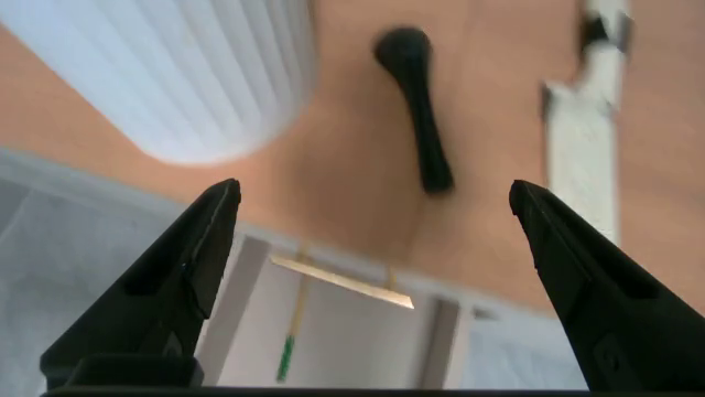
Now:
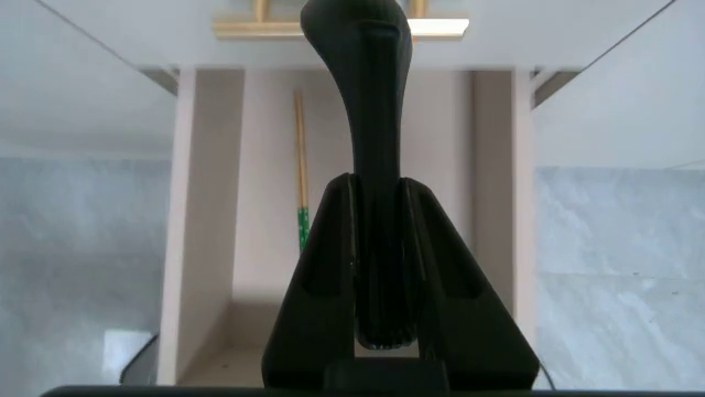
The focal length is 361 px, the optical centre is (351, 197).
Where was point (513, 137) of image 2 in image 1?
[450, 351]
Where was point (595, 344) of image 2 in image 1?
out of view
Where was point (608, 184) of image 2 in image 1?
[562, 373]
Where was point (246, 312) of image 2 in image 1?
out of view
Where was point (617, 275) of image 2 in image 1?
out of view
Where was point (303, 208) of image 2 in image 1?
[291, 336]
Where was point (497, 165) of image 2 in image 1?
[440, 362]
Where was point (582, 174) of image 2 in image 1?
[540, 357]
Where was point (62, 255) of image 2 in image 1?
[75, 291]
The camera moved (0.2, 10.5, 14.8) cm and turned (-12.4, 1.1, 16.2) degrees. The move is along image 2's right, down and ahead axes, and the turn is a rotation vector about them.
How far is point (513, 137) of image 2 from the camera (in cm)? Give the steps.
Same point in image 1: (450, 351)
Lens distortion: small
Corrected for the turn = (450, 351) rotated by (12.4, -1.1, -16.2) degrees = (463, 236)
Disparity in y = 236 - 137 = 99 px
Pixels from centre = 236 - 197 = 39 px
Depth = (focal length * move down - pixels from centre * move ahead) / disparity = (361 * 10.5 - 39 * 14.8) / 99 = (3790.5 - 577.2) / 99 = 3213.3 / 99 = 32.5 cm
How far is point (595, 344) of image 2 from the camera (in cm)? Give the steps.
Same point in image 1: out of view, so can't triangulate
Depth by eye: about 79.5 cm
